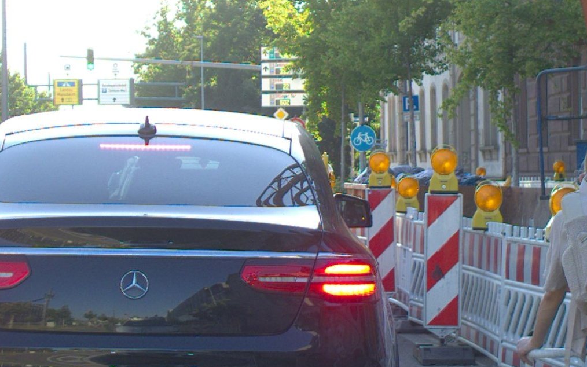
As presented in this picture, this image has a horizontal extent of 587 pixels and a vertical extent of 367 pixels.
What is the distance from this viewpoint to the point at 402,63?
140 ft

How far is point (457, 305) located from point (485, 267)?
37 centimetres

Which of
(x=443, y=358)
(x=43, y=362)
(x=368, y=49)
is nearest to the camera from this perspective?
(x=43, y=362)

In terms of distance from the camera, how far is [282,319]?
705 cm

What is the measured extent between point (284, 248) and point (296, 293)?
0.56 ft

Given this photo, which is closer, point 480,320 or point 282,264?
point 282,264

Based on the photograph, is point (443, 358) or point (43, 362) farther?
point (443, 358)

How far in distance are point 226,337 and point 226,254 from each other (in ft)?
0.96

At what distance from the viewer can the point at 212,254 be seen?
6.96m

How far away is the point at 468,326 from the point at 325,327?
8.42 meters

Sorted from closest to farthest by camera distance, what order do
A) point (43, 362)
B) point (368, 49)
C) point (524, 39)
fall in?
point (43, 362) < point (524, 39) < point (368, 49)

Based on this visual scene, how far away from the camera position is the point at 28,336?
7.00 metres

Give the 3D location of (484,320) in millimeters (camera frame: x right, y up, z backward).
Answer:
(1476, -1049, -15384)

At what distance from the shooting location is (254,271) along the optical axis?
7076 millimetres

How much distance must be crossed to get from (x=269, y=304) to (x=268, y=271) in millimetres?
136

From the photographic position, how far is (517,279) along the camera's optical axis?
1374 cm

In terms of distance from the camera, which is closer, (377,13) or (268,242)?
(268,242)

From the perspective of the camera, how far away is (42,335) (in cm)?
701

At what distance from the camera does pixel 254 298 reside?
7.05 meters

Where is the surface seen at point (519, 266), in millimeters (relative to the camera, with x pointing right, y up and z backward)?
(1551, -566, -13675)

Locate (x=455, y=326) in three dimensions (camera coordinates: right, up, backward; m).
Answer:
(1.25, -1.10, -15.36)

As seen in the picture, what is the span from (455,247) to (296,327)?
27.6ft

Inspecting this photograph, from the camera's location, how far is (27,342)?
6.99 m
